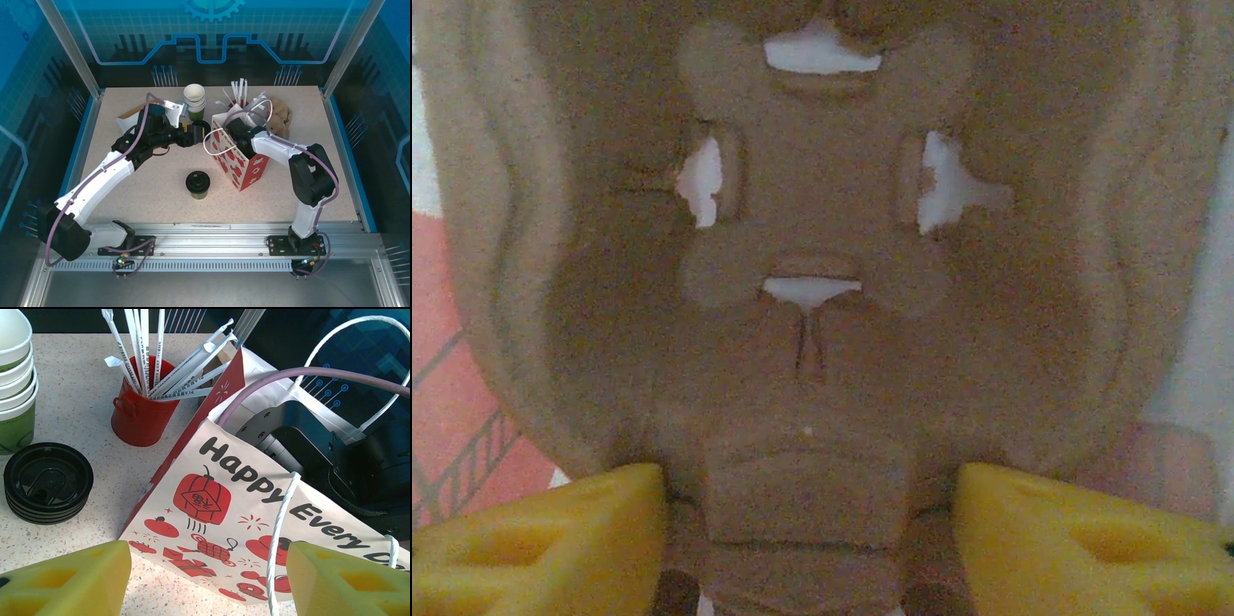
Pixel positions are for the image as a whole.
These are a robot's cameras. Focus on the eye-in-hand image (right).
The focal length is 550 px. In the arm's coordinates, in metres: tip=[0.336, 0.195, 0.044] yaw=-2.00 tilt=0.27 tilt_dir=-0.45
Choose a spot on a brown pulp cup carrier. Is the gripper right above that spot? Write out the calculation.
Brown pulp cup carrier: pixel (816, 225)
Spot straight below the gripper: (810, 489)
Gap right in the picture: about 0.002 m
Gap up in the picture: about 0.043 m
Picture right, in the arm's axes = (cos(yaw), sin(yaw)) = (cos(-2.00), sin(-2.00)) = (-0.416, -0.909)
Picture up, in the arm's axes = (-sin(yaw), cos(yaw)) = (0.909, -0.416)
Move = gap right * picture right + gap up * picture up = 0.002 * (-0.416, -0.909) + 0.043 * (0.909, -0.416) = (0.038, -0.020) m
Target = tip + move = (0.336, 0.195) + (0.038, -0.020) = (0.374, 0.175) m
Distance to move = sqrt(0.038^2 + (-0.020)^2) = 0.043 m
Lined up (within 0.02 m)? 0.043 >= 0.02, so no
